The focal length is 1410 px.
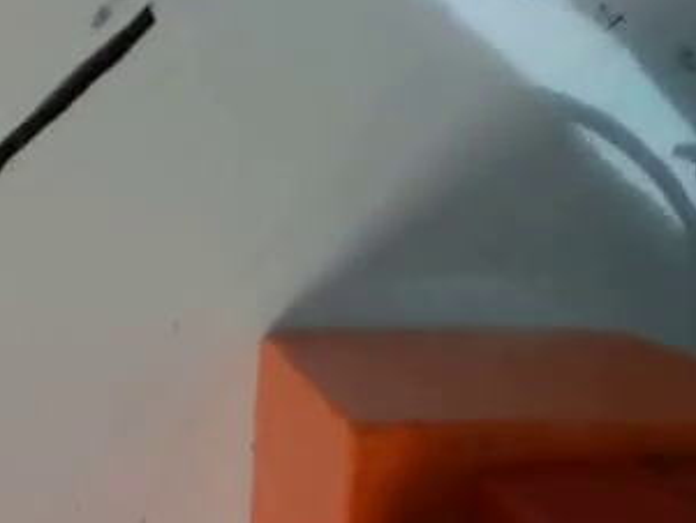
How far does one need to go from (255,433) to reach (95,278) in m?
0.027

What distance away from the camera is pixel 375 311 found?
0.179 m

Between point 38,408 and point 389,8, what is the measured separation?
6.6 cm

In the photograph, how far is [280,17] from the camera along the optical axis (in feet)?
0.568

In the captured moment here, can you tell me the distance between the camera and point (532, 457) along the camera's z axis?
128 mm

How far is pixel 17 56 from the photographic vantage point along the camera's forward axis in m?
0.167

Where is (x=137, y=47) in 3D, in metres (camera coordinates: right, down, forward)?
(-0.025, -0.026, 0.170)

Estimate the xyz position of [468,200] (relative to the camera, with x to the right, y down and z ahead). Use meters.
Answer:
(0.015, -0.008, 0.181)

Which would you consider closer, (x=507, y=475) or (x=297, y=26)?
(x=507, y=475)

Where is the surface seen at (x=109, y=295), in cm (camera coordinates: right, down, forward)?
(-2.9, 0.4, 17.3)

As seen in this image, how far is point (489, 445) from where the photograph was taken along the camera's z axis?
0.127m

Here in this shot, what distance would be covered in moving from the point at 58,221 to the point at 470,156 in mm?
52

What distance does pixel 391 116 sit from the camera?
17.7cm

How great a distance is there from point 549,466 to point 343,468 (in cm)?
1.8

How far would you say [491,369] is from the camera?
0.153m

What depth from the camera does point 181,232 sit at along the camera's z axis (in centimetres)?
17.3

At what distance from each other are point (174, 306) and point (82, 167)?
0.020 meters

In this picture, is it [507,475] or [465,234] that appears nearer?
[507,475]

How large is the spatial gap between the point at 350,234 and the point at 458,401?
0.151ft

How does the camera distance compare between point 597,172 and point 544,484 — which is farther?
point 597,172

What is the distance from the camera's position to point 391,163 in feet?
0.583
